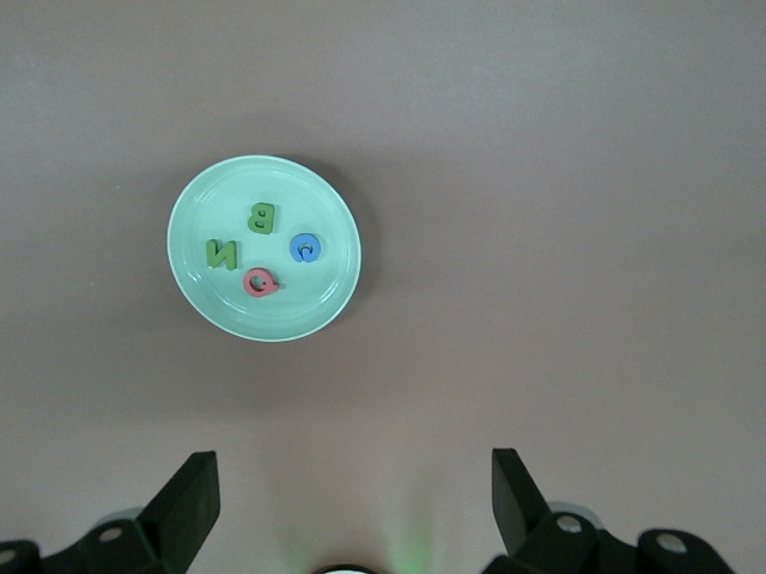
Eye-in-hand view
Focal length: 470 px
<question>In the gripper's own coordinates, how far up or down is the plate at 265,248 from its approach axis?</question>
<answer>6.4 cm up</answer>
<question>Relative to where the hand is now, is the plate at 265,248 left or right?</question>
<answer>left</answer>
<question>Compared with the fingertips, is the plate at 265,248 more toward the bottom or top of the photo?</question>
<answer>top</answer>
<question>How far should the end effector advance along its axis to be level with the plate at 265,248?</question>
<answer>34.3 cm</answer>
